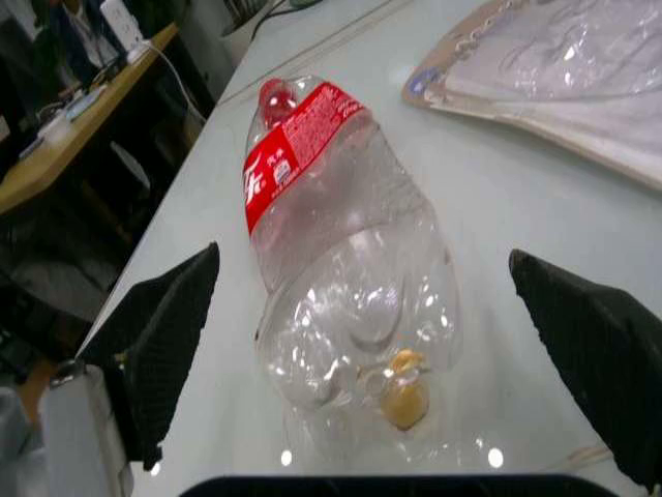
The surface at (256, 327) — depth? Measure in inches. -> 7.3 in.
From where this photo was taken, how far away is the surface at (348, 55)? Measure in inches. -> 12.8 in.
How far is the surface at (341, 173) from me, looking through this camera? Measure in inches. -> 7.0 in.
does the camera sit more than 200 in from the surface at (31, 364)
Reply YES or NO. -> NO.
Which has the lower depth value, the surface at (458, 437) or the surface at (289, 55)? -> The surface at (458, 437).
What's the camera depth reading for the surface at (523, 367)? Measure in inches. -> 4.6 in.
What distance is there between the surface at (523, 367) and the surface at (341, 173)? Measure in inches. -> 4.2 in.
